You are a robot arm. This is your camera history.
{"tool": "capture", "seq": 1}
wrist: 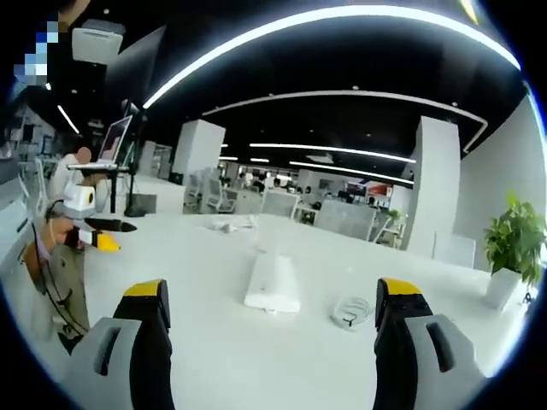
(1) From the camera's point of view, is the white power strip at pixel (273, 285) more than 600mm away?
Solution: no
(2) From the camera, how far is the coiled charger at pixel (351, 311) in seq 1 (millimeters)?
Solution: 263mm
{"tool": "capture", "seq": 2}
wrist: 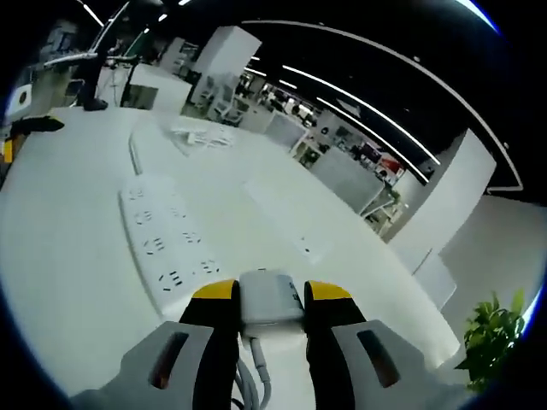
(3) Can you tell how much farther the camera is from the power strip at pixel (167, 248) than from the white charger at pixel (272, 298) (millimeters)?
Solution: 77mm
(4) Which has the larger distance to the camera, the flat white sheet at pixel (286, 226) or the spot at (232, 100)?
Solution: the spot at (232, 100)
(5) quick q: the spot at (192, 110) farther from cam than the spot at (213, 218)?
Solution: yes
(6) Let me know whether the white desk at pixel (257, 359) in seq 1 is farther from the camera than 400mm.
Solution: no
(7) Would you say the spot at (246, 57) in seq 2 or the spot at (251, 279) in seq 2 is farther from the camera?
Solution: the spot at (246, 57) in seq 2
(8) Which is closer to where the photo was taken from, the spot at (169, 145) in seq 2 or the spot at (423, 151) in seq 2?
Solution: the spot at (169, 145) in seq 2
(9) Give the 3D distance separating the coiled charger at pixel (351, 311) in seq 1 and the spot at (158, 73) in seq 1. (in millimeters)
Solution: 4094mm
